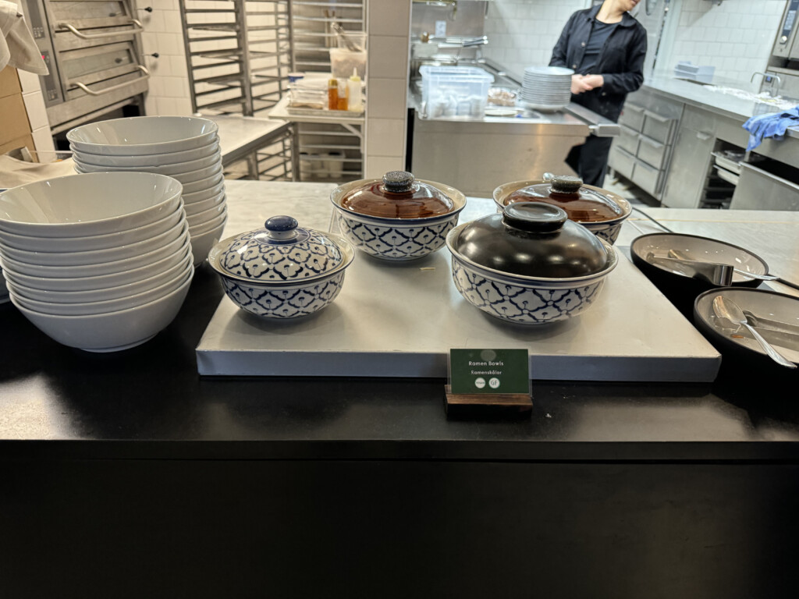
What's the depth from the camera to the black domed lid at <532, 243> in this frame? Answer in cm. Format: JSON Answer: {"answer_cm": 86.8}
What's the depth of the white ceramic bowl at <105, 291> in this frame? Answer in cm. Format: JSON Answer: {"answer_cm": 82.3}
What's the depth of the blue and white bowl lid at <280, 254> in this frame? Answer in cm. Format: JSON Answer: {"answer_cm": 86.8}
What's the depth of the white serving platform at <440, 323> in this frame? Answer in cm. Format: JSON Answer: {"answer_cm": 92.9}
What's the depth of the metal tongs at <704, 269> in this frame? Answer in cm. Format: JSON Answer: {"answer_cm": 103.2}
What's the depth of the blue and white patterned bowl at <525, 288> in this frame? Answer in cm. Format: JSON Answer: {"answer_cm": 84.7}
